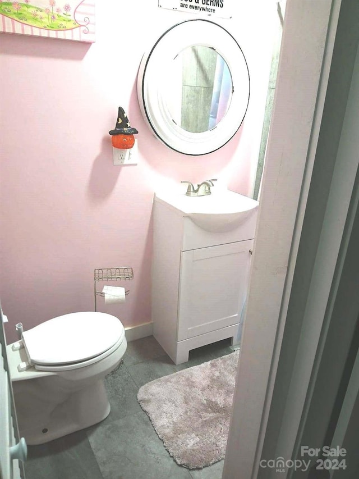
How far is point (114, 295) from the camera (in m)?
1.864
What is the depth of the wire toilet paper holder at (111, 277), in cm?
206.2
